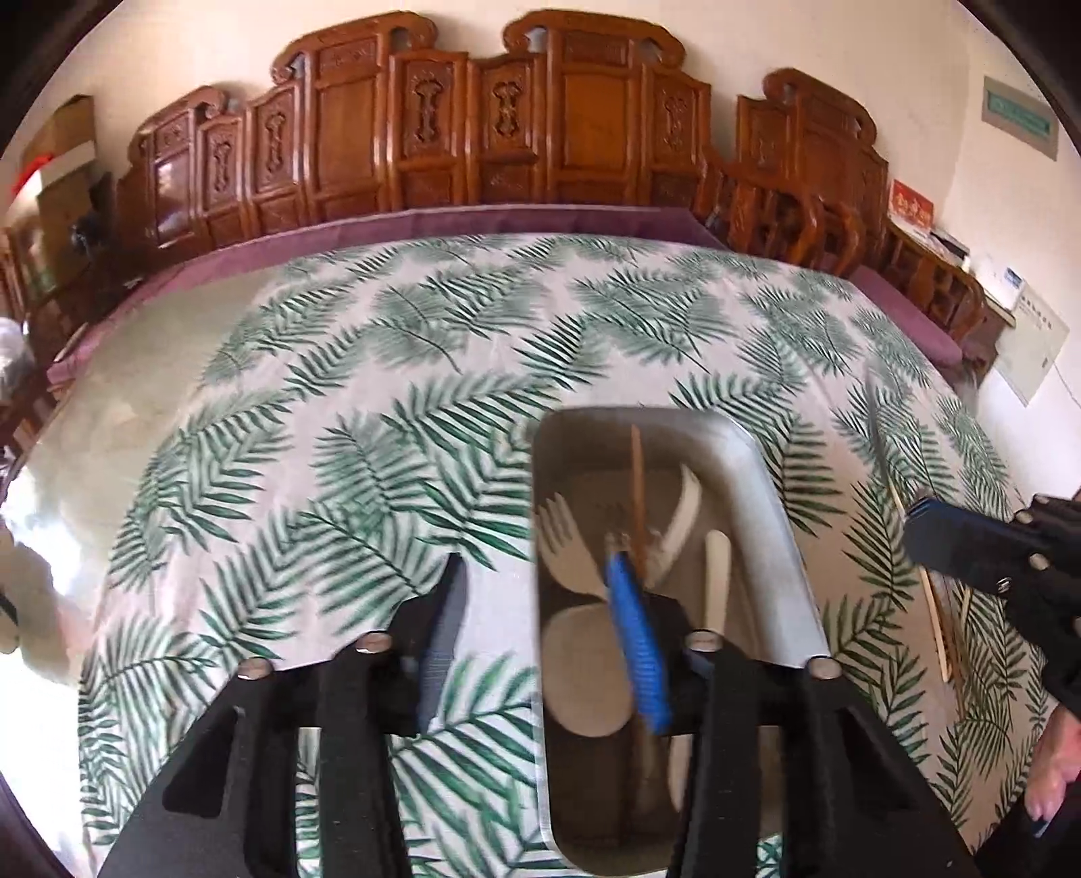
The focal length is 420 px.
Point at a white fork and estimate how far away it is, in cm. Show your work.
Pixel: (565, 553)
Endpoints: (542, 505), (585, 594)
Size in pixels = sqrt((585 - 542)^2 + (594 - 505)^2) = 99 px
True size ≈ 4.6 cm
Distance from the camera = focal length * true size / size in pixels = 420 * 4.6 / 99 = 19.5 cm
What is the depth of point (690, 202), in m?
1.019
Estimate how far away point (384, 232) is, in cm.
84.2
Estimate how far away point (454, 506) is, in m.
0.236
